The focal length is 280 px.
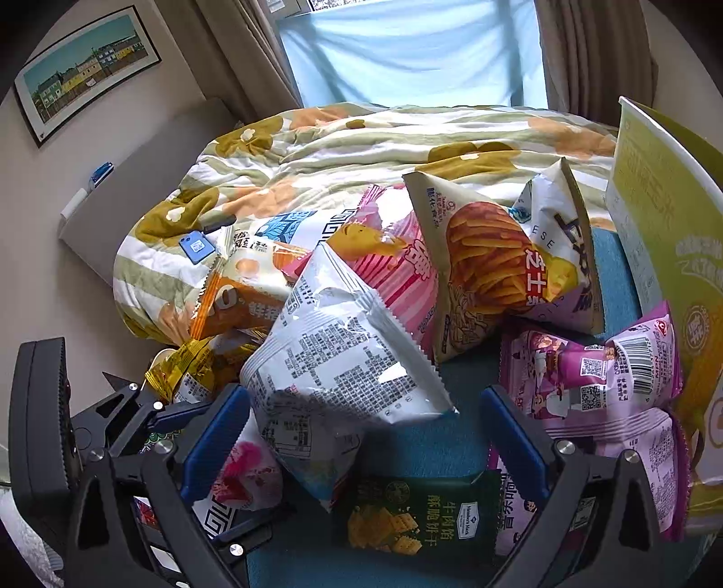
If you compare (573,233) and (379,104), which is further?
(379,104)

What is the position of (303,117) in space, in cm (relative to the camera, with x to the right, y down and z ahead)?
(-24.1, -76.7, 90.7)

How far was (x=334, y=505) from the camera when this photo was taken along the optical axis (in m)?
0.13

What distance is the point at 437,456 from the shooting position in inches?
5.32

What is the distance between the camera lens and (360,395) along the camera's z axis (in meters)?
0.09

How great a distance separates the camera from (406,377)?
0.09 m

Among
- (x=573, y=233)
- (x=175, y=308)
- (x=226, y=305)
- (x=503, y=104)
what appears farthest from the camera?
(x=503, y=104)

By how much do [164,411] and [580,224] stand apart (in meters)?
0.27

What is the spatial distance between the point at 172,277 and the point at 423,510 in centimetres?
78.2

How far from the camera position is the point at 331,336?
107mm

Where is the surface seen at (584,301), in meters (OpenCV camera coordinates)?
(0.116, -0.004, 0.111)

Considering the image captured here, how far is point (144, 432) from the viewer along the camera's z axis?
0.380 feet

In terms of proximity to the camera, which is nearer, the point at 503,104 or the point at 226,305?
the point at 226,305

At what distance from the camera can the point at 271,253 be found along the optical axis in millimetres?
180

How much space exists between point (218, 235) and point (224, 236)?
23.20 inches

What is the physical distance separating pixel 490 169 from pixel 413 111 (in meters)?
0.49

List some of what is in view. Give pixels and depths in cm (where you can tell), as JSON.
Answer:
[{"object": "silver-white bag", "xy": [344, 357], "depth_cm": 10.0}, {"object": "pink striped bag", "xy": [393, 263], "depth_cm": 14.8}, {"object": "dark green cracker pack", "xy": [407, 520], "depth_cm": 11.2}, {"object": "chip bag", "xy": [488, 267], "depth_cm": 12.6}, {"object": "yellow-green cardboard box", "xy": [668, 235]}, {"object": "flowered quilt", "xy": [361, 149], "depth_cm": 71.6}]

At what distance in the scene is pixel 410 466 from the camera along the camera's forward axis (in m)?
0.14
